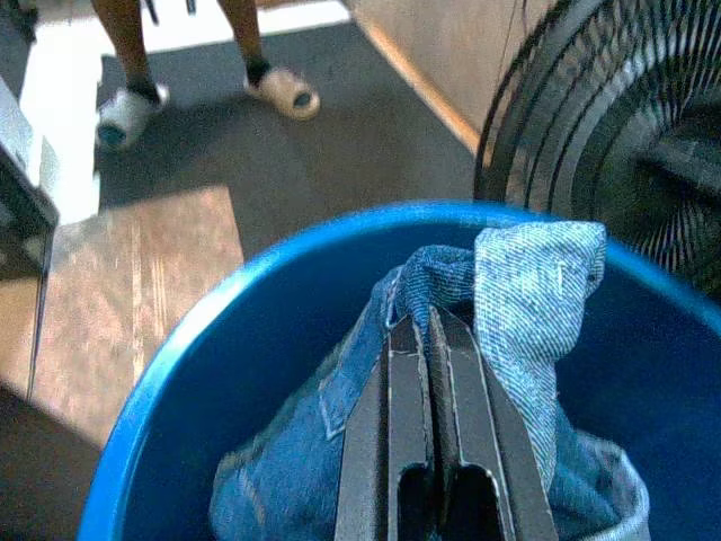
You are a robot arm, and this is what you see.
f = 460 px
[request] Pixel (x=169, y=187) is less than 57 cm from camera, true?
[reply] No
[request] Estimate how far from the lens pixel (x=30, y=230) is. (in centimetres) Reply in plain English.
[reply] In this image, the depth of pixel (x=30, y=230) is roughly 92.3 cm.
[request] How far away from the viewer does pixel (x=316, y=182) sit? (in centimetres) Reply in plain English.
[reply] Along the camera's viewing axis, pixel (x=316, y=182) is 103.9 cm out.
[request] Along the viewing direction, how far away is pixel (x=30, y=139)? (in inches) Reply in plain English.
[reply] In this image, the depth of pixel (x=30, y=139) is roughly 38.2 in.
